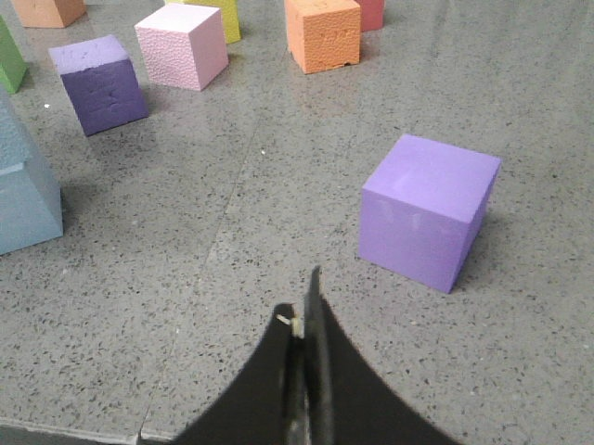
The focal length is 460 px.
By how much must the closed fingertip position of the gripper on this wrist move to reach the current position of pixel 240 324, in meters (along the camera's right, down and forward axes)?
(-0.033, 0.033, 0.146)

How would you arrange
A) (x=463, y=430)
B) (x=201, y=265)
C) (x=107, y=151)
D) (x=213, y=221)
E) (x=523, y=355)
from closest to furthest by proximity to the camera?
(x=463, y=430) < (x=523, y=355) < (x=201, y=265) < (x=213, y=221) < (x=107, y=151)

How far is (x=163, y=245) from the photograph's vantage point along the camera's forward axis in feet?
1.019

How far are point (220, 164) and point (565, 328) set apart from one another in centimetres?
26.1

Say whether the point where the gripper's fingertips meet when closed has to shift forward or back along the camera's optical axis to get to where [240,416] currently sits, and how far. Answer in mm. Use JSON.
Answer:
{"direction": "back", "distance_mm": 49}

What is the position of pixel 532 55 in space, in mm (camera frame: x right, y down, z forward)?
(247, -162, 478)

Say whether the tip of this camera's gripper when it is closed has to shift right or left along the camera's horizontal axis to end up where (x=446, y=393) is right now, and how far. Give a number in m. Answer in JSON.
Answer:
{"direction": "right", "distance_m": 0.072}

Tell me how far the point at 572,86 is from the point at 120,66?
40.8 centimetres

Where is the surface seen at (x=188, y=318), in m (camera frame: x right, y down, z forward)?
(-0.061, 0.062, 0.267)

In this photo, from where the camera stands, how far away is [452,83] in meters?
0.444

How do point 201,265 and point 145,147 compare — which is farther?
point 145,147

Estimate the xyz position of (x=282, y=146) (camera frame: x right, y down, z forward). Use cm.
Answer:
(-1.0, -5.6, 38.6)

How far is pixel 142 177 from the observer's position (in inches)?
14.40

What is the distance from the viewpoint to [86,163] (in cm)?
38.3

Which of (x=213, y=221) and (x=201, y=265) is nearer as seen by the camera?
(x=201, y=265)

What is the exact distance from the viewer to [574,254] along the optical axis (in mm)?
286

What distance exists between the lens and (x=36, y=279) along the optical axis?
296 mm

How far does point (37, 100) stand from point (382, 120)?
13.55 inches

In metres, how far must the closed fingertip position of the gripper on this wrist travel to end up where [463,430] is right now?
0.143

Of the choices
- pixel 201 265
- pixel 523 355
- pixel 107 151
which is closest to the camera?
pixel 523 355

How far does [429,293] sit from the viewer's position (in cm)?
27.1

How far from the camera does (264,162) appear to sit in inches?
14.60

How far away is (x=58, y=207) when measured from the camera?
13.15 inches

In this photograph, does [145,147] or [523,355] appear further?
[145,147]

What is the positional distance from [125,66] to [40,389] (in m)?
0.266

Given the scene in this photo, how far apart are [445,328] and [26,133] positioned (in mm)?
303

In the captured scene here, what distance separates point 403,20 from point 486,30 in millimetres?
96
